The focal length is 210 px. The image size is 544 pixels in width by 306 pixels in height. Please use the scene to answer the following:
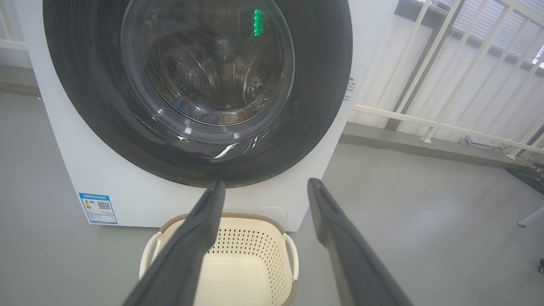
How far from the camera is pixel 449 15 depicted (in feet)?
3.820

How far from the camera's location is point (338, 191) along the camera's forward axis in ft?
3.028

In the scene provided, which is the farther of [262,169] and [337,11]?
[262,169]

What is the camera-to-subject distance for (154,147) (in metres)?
0.395

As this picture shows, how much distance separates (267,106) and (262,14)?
165 millimetres

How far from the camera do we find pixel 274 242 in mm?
516

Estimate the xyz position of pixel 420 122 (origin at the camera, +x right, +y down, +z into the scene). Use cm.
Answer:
(113.0, -21.5, 153.9)

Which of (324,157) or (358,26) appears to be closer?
(358,26)

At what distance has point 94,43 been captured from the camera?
301 millimetres

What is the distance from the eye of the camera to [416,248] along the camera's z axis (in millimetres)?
724

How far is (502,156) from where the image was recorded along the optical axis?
69.74 inches

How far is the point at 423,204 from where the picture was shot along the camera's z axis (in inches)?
38.77

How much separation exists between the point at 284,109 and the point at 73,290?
582 mm

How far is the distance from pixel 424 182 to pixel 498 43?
112.5 cm

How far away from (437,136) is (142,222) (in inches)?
81.95

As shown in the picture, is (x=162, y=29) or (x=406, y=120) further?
(x=406, y=120)

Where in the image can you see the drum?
(191, 80)

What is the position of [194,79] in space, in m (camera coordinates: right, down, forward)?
(-0.154, -0.141, 0.410)
